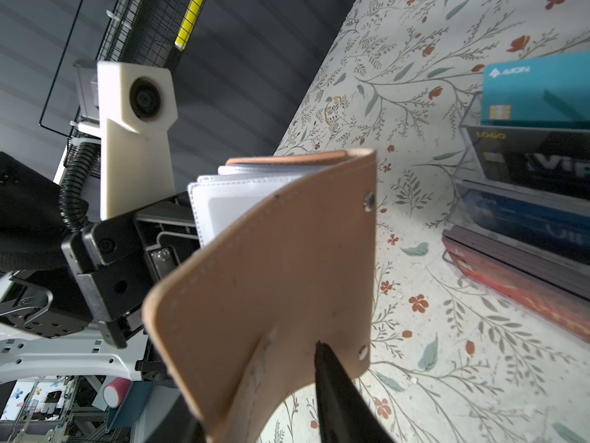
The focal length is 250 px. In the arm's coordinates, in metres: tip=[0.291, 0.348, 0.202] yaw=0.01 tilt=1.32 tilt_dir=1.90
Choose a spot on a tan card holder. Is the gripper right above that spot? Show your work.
Tan card holder: pixel (271, 291)
Where the gripper would land: (466, 394)
Gap right in the image ≈ 0.026 m (measured in the arm's xy plane; from this camera angle, the point appears left of the landing spot)
Gap up in the image ≈ 0.010 m
Image right, in the arm's axes = (cos(yaw), sin(yaw)) = (cos(0.01), sin(0.01)) = (1.000, 0.010)
Image up, in the arm's axes = (-sin(yaw), cos(yaw)) = (-0.010, 1.000)
Move = gap right × image right + gap up × image up = 0.026 × (1.000, 0.010) + 0.010 × (-0.010, 1.000) = (0.026, 0.010) m
Target = tip + move = (0.291, 0.348) + (0.026, 0.010) = (0.317, 0.358) m
Length of the move = √(0.026² + 0.010²) = 0.028 m
Lined up (within 0.02 m)? 0.028 ≥ 0.02, so no
